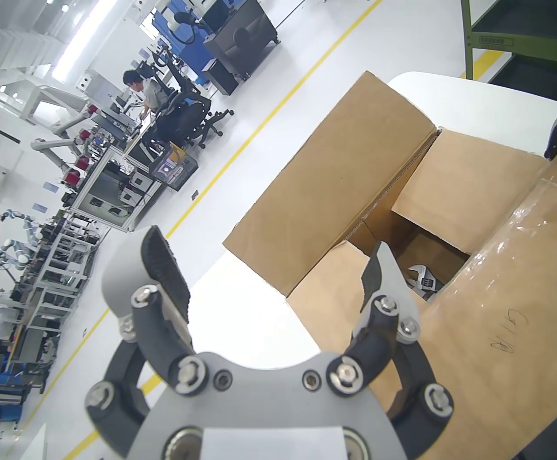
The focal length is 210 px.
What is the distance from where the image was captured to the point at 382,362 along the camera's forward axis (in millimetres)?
70

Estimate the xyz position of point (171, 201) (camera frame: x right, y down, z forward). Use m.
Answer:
(-1.443, -0.393, 2.765)

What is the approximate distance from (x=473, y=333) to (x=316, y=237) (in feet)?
0.61

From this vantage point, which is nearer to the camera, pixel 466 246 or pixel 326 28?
pixel 466 246

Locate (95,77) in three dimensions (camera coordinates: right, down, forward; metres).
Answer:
(-4.432, -3.723, 4.576)

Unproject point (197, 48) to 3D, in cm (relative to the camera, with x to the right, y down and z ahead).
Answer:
(-138.8, -311.9, 342.5)

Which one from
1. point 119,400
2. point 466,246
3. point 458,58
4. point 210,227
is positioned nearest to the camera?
point 119,400

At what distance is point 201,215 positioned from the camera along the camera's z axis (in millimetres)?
2131

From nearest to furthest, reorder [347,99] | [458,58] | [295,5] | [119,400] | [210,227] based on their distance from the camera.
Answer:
1. [119,400]
2. [347,99]
3. [458,58]
4. [210,227]
5. [295,5]

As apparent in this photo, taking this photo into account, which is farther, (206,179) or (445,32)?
(206,179)

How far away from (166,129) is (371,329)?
351.6 cm

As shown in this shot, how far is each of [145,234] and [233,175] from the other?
212.0 centimetres

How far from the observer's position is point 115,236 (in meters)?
3.69

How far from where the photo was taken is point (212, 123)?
279.4 centimetres

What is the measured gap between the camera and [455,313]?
184 millimetres

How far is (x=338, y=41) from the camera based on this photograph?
2013 mm

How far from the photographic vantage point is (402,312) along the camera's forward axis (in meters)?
0.08

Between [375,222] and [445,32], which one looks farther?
[445,32]

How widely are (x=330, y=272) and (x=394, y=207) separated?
0.432 feet

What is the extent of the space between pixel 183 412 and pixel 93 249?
18.926 feet

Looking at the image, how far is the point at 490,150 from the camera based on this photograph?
0.23 metres

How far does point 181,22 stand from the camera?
2.57 metres

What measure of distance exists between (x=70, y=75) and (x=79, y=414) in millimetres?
7054
